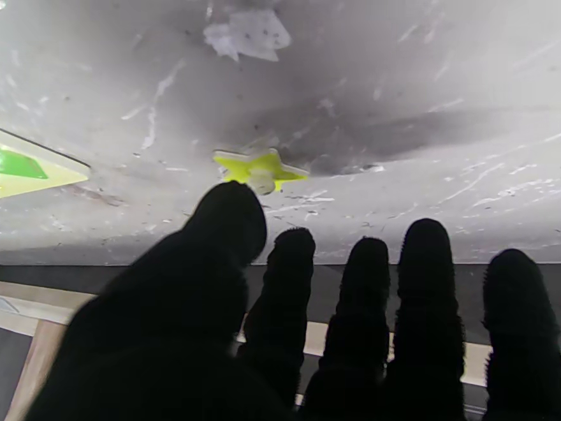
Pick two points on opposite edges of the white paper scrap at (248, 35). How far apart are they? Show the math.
True size ≈ 2.3 cm
Edge pixels: (203, 35), (289, 35)
Size in pixels = 289 − 203 = 86 px
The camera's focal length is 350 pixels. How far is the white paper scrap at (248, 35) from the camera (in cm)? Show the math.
Depth = focal length × true size / size in pixels = 350 × 2.3 / 86 = 9.4 cm
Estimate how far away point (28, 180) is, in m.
0.202
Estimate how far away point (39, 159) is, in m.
0.164
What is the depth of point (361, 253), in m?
0.134
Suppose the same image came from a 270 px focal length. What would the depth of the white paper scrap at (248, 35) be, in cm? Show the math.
Depth = focal length × true size / size in pixels = 270 × 2.3 / 86 = 7.2 cm
